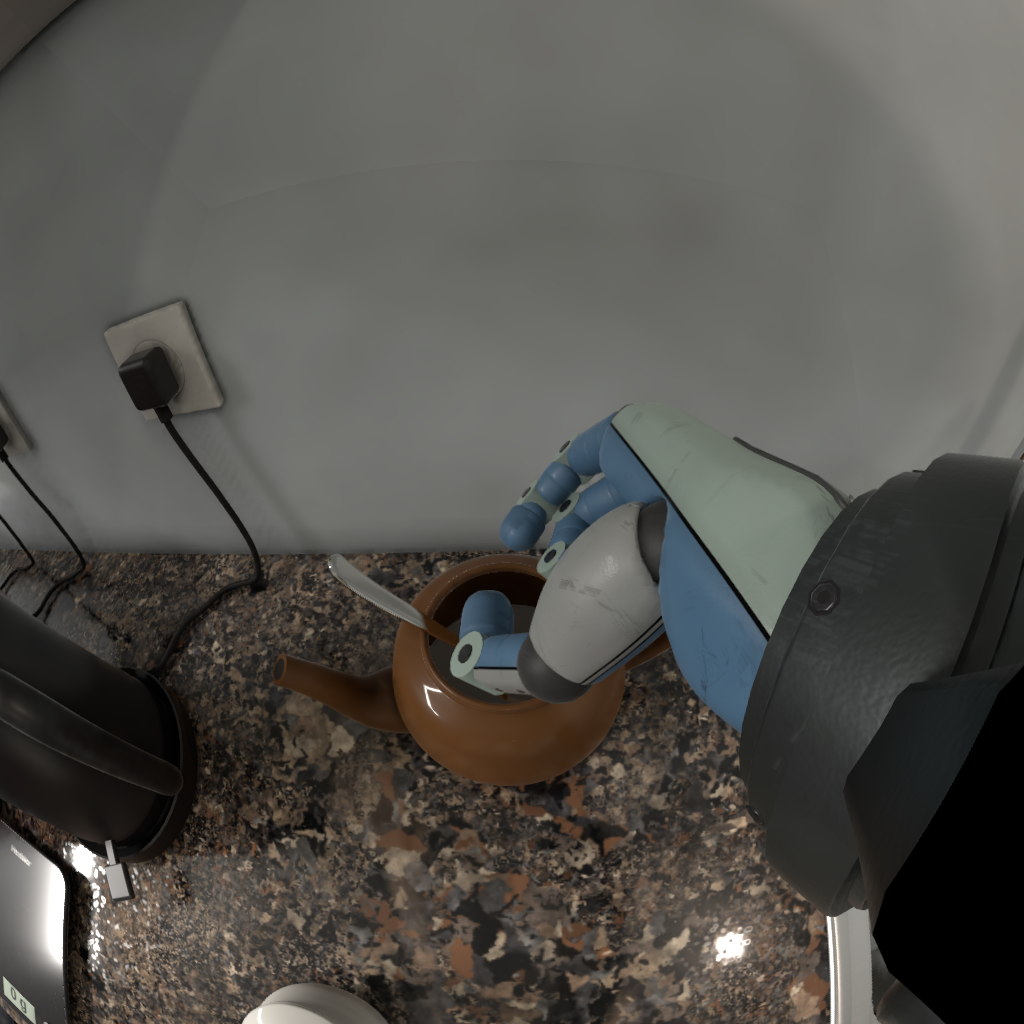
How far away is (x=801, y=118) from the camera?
138mm

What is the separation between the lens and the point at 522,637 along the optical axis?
10.4 cm

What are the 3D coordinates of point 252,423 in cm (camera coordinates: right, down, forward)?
(-19.3, -6.6, 29.1)

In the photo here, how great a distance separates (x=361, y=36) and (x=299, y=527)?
37.5 centimetres

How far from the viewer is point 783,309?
0.230 meters

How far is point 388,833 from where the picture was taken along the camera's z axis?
23.9 cm

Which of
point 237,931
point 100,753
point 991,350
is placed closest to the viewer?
point 100,753

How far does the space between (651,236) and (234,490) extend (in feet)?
1.217

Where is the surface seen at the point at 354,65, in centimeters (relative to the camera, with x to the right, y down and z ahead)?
(-7.6, -21.6, 13.0)

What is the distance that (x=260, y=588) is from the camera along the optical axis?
37.6cm

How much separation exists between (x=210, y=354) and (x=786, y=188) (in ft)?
1.231

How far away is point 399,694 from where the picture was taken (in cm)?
22.0

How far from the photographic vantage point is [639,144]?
0.167 metres

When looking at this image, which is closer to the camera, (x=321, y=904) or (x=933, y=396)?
(x=321, y=904)

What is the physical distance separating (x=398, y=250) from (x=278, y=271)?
74 millimetres

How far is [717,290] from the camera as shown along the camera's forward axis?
0.742 ft

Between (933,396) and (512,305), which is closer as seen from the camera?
(512,305)

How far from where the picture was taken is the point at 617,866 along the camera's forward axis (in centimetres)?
22.0

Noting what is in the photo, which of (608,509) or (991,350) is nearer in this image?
(608,509)

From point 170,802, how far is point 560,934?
293mm

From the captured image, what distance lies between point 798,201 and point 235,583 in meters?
0.532

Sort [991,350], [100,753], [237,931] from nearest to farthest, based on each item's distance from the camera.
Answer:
1. [100,753]
2. [237,931]
3. [991,350]

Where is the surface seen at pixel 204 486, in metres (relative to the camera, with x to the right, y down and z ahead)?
(-0.275, -0.023, 0.335)
